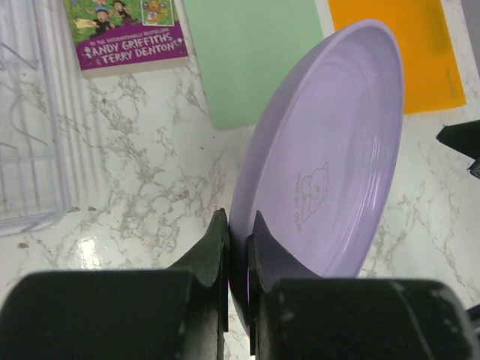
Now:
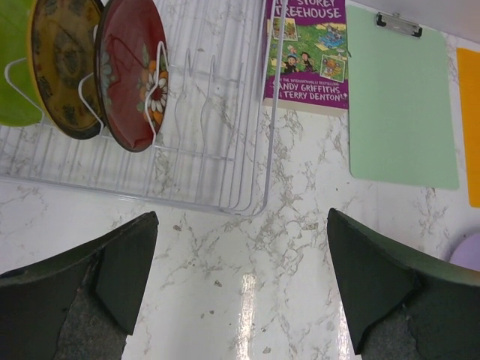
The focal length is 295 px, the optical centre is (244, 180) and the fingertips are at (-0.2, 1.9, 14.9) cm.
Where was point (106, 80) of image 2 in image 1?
out of view
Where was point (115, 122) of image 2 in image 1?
out of view
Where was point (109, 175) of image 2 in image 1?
out of view
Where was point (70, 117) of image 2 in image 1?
out of view
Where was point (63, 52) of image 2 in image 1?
out of view
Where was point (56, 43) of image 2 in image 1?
out of view
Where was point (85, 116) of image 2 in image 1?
out of view
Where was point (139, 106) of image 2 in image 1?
out of view
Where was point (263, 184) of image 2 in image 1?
[113, 168]
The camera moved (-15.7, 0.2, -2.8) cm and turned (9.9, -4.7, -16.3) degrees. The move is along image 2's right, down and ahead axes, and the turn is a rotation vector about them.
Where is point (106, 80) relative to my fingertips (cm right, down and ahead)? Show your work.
In image 1: out of view, so can't triangulate
Depth by eye ≈ 24.9 cm
Right of the camera ≈ -11.8 cm
Down from the camera ≈ -8.5 cm
Offset = (right, down, depth) - fingertips = (-11.8, -8.5, 24.9) - (-0.2, 1.9, 14.9) = (-11.6, -10.4, 10.0) cm
Would the fingertips close on that exact spot? no
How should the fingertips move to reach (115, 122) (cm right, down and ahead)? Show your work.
In image 1: out of view, so can't triangulate
Depth by eye ≈ 26.7 cm
Right of the camera = (x - centre x) × depth / focal length = (115 - 244) × 26.7 / 295 = -11.7 cm
Down from the camera = (y - centre y) × depth / focal length = (122 - 180) × 26.7 / 295 = -5.2 cm
Offset = (right, down, depth) - fingertips = (-11.7, -5.2, 26.7) - (-0.2, 1.9, 14.9) = (-11.5, -7.1, 11.8) cm
Would the fingertips close on that exact spot? no
